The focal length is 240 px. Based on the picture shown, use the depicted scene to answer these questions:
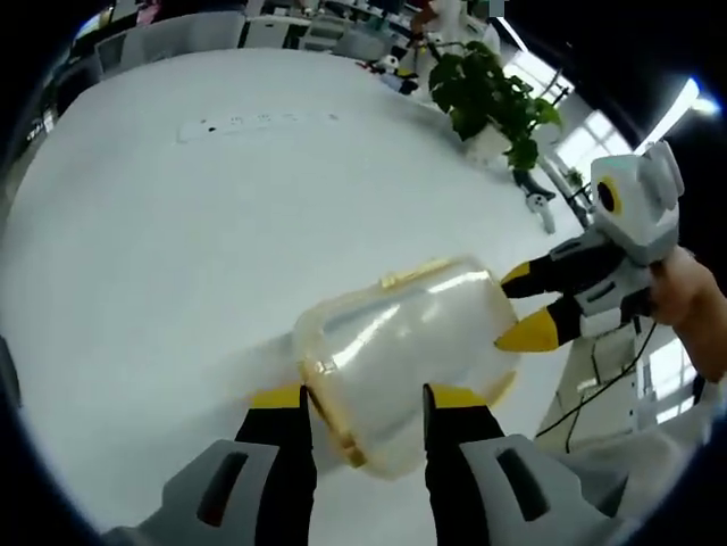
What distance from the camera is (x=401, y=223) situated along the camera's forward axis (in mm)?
289

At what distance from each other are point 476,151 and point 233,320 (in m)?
0.58

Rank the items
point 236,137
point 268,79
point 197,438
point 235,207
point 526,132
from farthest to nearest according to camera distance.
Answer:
1. point 526,132
2. point 268,79
3. point 236,137
4. point 235,207
5. point 197,438

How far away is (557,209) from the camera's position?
858 millimetres

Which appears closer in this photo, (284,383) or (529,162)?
(284,383)

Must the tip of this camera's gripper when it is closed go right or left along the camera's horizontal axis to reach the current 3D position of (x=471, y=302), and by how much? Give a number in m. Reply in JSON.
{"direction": "right", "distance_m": 0.078}

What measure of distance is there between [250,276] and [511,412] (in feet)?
1.08

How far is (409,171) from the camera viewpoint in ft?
1.18

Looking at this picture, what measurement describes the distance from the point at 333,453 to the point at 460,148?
0.67 metres

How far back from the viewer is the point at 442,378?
131mm

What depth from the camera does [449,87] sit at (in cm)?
43.2

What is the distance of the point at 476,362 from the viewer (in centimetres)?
14.7

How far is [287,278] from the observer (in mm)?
196

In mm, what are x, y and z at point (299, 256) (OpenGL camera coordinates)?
(-63, 16, -210)

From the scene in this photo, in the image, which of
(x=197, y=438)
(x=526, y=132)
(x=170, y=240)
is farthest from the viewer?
(x=526, y=132)

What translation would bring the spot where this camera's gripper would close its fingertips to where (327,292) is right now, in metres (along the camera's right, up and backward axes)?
(-0.034, 0.034, -0.082)

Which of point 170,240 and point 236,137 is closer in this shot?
point 170,240

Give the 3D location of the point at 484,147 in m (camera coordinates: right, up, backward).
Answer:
(0.270, 0.298, -0.466)

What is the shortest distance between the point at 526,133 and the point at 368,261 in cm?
53.7

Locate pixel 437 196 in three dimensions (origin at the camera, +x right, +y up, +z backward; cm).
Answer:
(10.8, 12.3, -35.9)

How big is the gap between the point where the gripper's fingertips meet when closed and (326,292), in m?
0.10

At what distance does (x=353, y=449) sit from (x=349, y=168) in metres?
0.30

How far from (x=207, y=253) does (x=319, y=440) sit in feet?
0.58

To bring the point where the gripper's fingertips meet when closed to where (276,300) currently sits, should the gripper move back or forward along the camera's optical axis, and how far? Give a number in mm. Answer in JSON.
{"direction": "forward", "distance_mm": 59}

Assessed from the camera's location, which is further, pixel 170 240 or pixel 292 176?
pixel 292 176

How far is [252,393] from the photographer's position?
0.470 feet

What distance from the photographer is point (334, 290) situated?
0.21m
